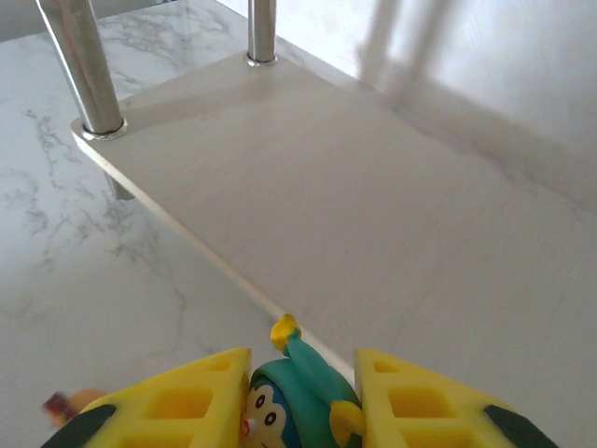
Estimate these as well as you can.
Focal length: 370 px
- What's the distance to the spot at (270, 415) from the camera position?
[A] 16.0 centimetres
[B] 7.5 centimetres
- B
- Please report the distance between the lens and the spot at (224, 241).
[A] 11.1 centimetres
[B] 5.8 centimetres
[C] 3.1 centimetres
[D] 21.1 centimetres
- D
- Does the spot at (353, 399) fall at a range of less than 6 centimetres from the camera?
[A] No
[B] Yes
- A
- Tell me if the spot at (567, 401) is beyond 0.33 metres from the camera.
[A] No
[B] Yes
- A
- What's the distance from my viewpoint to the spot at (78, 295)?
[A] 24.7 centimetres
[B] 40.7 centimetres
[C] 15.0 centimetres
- A
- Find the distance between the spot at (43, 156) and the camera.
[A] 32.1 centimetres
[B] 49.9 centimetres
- A
